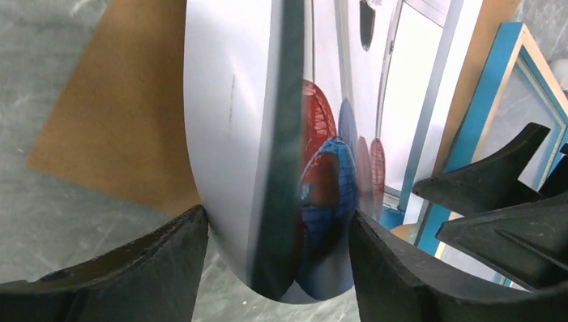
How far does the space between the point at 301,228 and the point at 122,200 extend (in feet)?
0.312

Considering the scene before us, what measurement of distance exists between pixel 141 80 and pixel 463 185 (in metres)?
0.276

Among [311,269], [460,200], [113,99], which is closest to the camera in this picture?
[311,269]

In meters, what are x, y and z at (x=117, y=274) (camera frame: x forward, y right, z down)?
(0.077, -0.037, 0.025)

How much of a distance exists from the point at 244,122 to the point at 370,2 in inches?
6.10

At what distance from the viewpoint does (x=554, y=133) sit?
21.14 inches

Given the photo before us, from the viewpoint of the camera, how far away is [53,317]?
53 millimetres

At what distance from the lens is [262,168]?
12.3cm

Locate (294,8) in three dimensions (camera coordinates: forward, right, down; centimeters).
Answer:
(11.8, 0.4, -5.1)

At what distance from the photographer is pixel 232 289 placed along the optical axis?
0.754 feet

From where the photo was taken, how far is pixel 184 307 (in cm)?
11.6

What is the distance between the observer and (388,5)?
235mm

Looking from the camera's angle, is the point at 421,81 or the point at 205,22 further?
the point at 421,81

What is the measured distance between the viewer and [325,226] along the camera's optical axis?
138mm

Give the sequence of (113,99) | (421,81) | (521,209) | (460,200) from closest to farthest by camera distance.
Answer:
(113,99) < (521,209) < (421,81) < (460,200)

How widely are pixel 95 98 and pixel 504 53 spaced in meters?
0.352

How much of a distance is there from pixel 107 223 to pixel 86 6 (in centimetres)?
9.7

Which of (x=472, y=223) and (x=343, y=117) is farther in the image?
(x=472, y=223)

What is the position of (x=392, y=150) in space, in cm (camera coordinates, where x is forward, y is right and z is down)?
(28.8, 9.0, -0.9)

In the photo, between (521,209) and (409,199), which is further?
(409,199)

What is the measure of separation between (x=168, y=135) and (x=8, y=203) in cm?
7.2

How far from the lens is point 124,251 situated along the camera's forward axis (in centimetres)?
9.4

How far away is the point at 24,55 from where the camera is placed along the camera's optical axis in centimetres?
13.6
